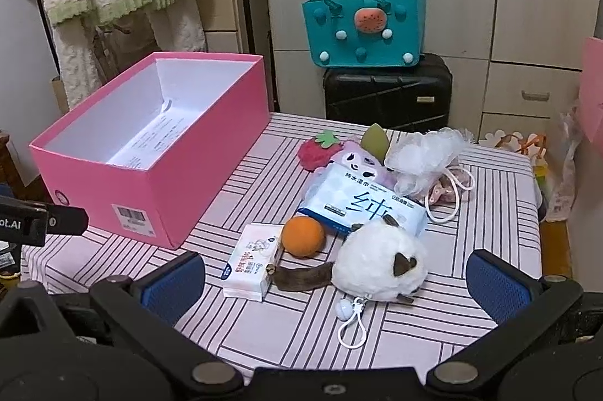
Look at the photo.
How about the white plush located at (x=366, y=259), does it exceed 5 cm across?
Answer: Yep.
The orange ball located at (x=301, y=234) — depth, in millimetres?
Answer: Roughly 392 mm.
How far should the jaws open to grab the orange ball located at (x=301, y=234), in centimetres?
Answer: Roughly 4.4 cm.
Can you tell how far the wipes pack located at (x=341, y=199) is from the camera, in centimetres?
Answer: Roughly 41.9 cm.
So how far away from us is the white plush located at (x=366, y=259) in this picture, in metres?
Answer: Roughly 0.327 m.
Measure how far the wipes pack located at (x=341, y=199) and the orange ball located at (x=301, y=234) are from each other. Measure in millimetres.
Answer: Roughly 57 mm.
